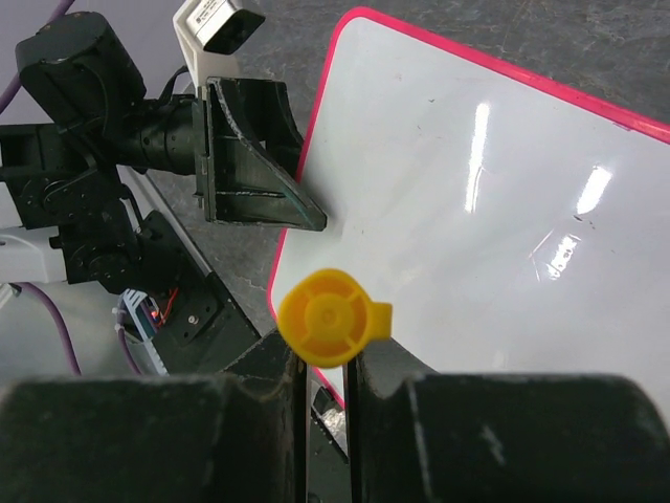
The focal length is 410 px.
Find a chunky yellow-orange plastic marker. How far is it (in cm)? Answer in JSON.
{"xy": [329, 319], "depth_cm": 8.5}
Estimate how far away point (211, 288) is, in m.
0.48
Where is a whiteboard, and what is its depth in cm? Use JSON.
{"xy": [494, 198], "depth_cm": 20.0}
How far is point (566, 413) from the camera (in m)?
0.03
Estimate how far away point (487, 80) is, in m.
0.20
